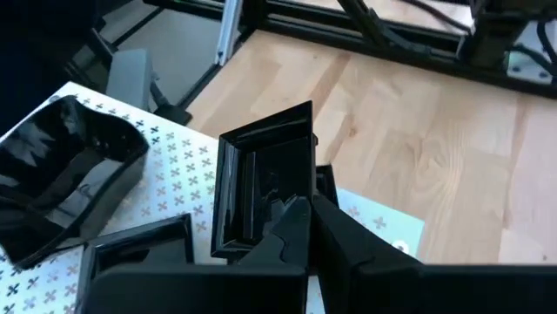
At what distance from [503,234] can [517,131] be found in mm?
144

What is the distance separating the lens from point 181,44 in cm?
49.4

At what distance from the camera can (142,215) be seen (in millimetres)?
179

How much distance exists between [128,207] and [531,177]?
0.400 m

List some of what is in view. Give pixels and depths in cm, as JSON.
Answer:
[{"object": "small square black plate", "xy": [265, 178], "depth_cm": 14.0}]

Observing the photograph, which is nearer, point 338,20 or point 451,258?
point 451,258

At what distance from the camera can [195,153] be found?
0.202 metres

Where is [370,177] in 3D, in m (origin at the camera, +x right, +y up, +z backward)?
(0.106, -0.022, -0.329)

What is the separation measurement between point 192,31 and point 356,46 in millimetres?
294

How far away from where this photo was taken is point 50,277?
0.163m

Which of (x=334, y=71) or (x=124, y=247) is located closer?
(x=124, y=247)

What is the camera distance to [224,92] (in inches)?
16.82

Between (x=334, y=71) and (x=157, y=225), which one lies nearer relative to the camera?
(x=157, y=225)

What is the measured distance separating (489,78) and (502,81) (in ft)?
0.052

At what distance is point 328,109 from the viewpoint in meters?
0.391

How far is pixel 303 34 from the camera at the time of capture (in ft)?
1.562

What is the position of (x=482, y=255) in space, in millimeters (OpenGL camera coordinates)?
(198, -94, -271)

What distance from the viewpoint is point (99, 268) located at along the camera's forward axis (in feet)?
0.512
